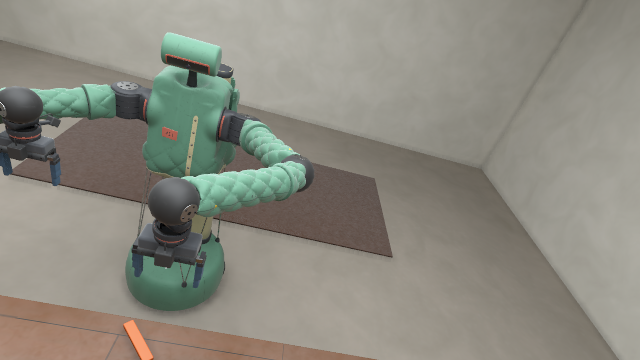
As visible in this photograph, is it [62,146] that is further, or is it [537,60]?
[537,60]

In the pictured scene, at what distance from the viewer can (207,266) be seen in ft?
6.586

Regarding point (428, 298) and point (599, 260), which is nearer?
point (428, 298)

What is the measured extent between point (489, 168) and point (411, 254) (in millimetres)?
2437

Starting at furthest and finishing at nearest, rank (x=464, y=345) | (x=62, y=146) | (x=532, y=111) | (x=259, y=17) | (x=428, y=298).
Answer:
(x=532, y=111)
(x=259, y=17)
(x=62, y=146)
(x=428, y=298)
(x=464, y=345)

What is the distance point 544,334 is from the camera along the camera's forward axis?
263.9 centimetres

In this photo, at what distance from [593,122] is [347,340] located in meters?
3.066

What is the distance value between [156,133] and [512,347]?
258.4cm

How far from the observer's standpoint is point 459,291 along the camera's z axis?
2.759 metres

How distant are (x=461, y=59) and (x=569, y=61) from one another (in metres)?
1.081

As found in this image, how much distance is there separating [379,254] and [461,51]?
2.641m

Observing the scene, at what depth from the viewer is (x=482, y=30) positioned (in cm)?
394.0

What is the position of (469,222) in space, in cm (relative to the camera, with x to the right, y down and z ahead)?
(152.1, 43.2, 365.0)

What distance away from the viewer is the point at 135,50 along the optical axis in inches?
159.98

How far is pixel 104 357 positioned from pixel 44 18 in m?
4.438

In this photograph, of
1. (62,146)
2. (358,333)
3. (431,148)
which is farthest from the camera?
(431,148)

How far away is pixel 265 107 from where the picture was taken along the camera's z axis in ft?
14.540

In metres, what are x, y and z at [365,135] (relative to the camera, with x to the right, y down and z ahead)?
(0.588, -0.575, 4.637)

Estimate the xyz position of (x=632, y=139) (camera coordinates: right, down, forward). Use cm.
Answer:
(256.4, -33.2, 294.4)

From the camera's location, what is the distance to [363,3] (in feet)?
12.455

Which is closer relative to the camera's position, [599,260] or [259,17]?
[599,260]

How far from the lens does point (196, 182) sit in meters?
0.680

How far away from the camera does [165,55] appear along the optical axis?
1.306 metres
